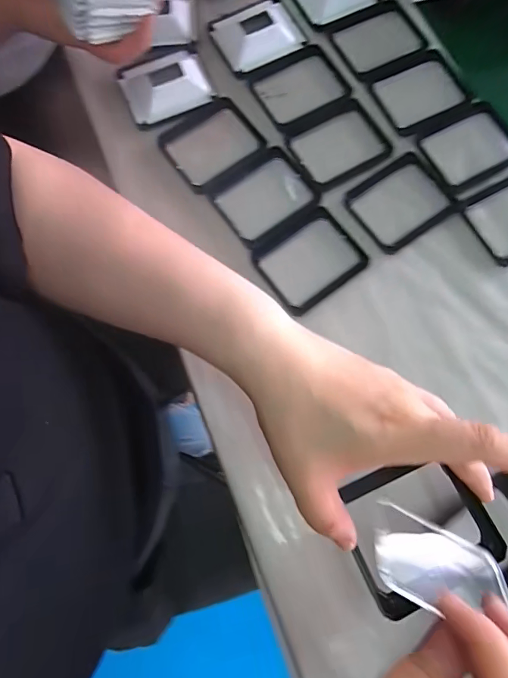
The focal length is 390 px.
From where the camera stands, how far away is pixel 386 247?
0.333 meters

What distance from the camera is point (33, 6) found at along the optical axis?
0.283m

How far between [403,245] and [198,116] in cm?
21.8

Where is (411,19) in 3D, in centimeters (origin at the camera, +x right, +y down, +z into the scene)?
(15.5, -31.6, 38.8)

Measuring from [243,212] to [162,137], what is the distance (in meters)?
0.105

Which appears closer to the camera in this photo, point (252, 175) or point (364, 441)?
point (364, 441)

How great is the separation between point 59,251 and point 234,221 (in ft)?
0.517

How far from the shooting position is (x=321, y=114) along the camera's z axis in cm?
36.5

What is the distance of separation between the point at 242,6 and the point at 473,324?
380mm

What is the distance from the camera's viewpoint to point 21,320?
0.222 metres

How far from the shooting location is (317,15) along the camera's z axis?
0.385m

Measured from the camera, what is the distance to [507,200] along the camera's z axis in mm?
345

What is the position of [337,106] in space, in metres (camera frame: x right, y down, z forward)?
(0.078, -0.217, 0.366)

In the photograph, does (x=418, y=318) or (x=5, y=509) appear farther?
(x=418, y=318)

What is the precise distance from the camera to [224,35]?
1.223 ft

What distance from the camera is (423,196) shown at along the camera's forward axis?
34.3cm

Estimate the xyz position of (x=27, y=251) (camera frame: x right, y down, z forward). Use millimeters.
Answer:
(-128, -50, 223)

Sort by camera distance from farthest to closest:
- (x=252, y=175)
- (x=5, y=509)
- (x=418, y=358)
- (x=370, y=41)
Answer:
(x=370, y=41) → (x=252, y=175) → (x=418, y=358) → (x=5, y=509)

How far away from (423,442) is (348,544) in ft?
0.238

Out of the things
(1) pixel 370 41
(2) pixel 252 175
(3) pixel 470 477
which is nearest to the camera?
(3) pixel 470 477

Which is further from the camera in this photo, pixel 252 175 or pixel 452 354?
pixel 252 175

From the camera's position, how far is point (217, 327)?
201 mm

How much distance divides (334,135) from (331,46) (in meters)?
0.103
